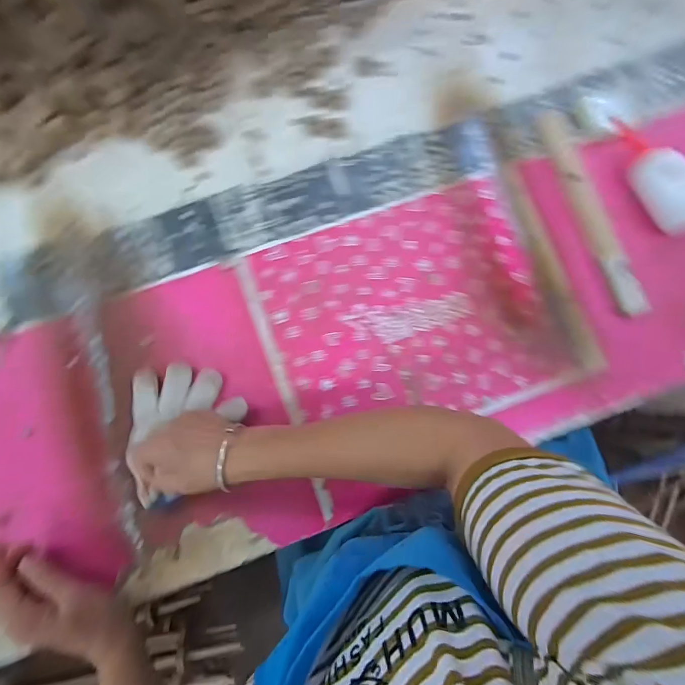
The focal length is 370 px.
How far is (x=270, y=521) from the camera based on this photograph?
1.496 ft

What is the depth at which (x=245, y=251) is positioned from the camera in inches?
18.94

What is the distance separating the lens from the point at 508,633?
0.196 metres

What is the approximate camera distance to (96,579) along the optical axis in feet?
1.365

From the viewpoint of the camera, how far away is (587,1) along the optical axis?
55.7 cm

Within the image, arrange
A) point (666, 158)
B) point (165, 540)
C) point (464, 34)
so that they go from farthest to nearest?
point (464, 34), point (666, 158), point (165, 540)

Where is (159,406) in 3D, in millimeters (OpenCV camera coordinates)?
(-217, 76, 439)

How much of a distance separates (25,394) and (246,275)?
0.298 metres

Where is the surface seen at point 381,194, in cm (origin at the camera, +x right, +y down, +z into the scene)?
(5.2, -19.9, 49.9)

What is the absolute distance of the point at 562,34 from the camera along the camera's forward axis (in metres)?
0.549

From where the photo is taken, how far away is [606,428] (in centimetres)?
93.9

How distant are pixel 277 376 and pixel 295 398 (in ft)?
0.118

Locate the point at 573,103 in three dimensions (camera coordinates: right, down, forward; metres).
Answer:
(0.326, -0.336, 0.525)

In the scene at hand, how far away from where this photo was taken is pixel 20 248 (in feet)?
1.534

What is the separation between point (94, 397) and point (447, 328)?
441 mm

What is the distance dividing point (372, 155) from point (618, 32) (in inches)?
16.56

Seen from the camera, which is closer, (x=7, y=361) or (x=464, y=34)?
(x=7, y=361)

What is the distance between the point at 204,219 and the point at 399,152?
0.917 feet

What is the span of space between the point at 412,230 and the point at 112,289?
0.389 meters

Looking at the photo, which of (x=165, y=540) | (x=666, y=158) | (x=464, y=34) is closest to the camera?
(x=165, y=540)

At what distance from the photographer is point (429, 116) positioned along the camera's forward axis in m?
0.525

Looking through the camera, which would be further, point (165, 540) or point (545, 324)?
point (545, 324)

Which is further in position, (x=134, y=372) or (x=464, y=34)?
(x=464, y=34)
